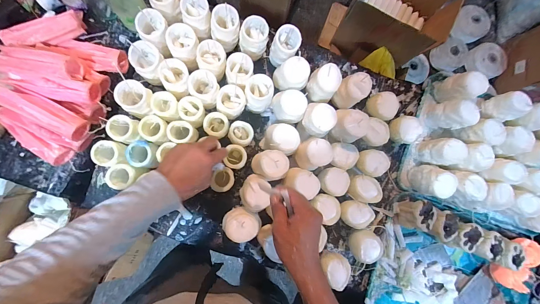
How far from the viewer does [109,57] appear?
560 mm

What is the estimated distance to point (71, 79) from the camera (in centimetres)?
49.3

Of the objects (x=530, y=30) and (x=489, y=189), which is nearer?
(x=489, y=189)

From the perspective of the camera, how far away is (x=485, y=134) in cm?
58.0

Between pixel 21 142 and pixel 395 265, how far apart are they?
931 millimetres

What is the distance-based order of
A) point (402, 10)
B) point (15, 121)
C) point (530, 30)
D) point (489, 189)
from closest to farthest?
point (15, 121), point (489, 189), point (402, 10), point (530, 30)

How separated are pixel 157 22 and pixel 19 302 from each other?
52.4cm

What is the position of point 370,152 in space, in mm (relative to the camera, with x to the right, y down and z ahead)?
(249, 2, 577)

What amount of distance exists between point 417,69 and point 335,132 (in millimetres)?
1084

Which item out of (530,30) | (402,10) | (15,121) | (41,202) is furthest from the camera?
(530,30)

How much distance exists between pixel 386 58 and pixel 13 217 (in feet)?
4.542

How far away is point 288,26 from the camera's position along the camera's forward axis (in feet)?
1.700

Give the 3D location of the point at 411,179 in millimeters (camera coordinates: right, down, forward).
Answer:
(378, 72, 626)

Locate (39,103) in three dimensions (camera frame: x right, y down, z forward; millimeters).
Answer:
(-467, -98, 474)

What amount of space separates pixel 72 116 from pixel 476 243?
37.60 inches

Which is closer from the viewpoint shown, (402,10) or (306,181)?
(306,181)

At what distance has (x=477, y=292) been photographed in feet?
1.993

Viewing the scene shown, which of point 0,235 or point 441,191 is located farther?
point 0,235

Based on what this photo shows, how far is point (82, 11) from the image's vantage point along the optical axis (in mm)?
560

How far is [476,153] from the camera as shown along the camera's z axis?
0.567 meters

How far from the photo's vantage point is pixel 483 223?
63.9 centimetres

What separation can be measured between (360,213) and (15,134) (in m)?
0.792

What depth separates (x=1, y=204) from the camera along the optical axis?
1.898 ft
